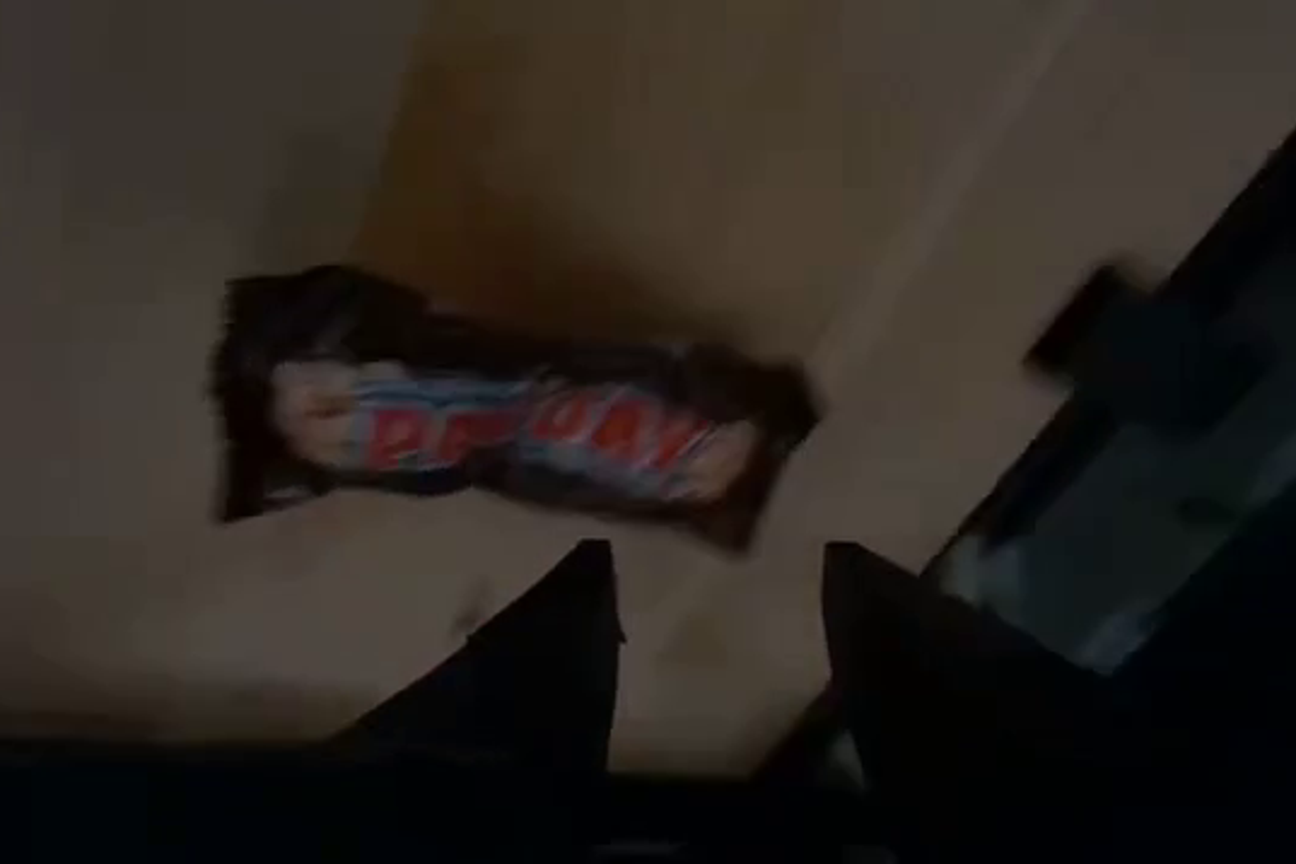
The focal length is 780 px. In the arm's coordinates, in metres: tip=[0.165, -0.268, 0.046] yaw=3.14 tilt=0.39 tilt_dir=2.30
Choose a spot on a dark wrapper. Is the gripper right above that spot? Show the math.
Dark wrapper: pixel (491, 430)
Going straight down, the gripper lands at: (658, 428)
Error right in the image ≈ -0.028 m
Error up in the image ≈ 0.003 m
Image right, in the arm's axes = (cos(yaw), sin(yaw)) = (cos(3.14), sin(3.14)) = (-1.000, 0.002)
Image up, in the arm's axes = (-sin(yaw), cos(yaw)) = (-0.002, -1.000)
Move = error right × image right + error up × image up = -0.028 × (-1.000, 0.002) + 0.003 × (-0.002, -1.000) = (0.028, -0.003) m
Goal = tip + move = (0.165, -0.268) + (0.028, -0.003) = (0.193, -0.271) m
Length of the move = √(0.028² + (-0.003)²) = 0.028 m
Lined up (within 0.02 m)? 0.028 ≥ 0.02, so no
